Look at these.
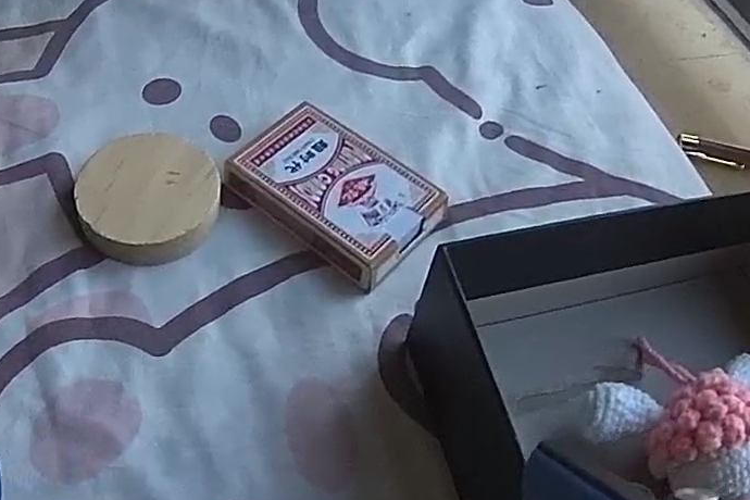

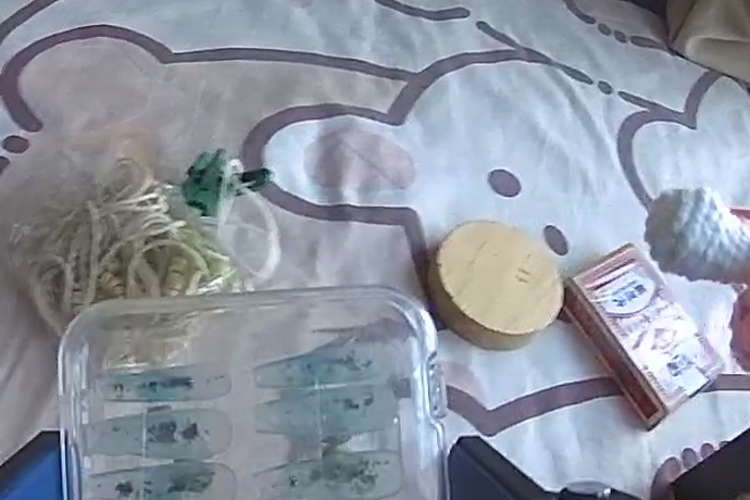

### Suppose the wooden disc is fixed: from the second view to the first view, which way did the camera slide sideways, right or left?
right

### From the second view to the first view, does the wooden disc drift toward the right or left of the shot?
left

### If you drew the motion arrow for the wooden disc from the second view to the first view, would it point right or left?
left

